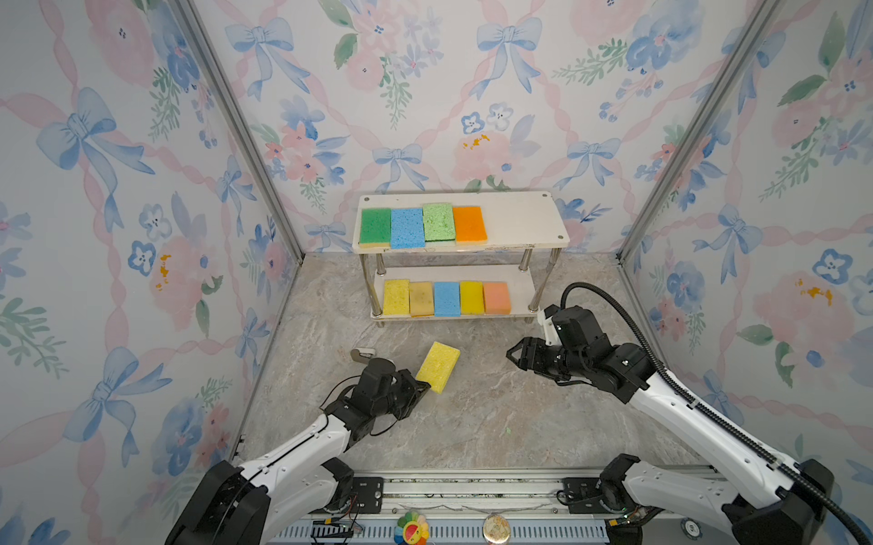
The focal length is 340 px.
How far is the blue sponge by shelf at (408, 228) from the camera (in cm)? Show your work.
Physical size: about 7.7 cm
Opposite edges: (391, 228), (424, 227)
Size in pixels = sqrt((424 - 391)^2 + (228 - 227)^2) = 33 px
Distance from the camera = focal length * physical size / size in pixels = 340 * 7.7 / 33 = 79.3 cm
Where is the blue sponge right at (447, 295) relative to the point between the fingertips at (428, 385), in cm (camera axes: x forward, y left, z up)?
17.0, -5.0, 22.2
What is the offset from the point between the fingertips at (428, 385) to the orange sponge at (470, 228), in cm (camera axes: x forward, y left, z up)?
-7.1, -10.0, 37.9
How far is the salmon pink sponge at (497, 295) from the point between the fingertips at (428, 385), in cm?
33.9
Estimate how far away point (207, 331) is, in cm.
77.6
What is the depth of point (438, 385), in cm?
83.7
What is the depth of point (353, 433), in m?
0.605
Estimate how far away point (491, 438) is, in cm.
83.6
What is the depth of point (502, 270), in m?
1.101
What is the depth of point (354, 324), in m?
1.049
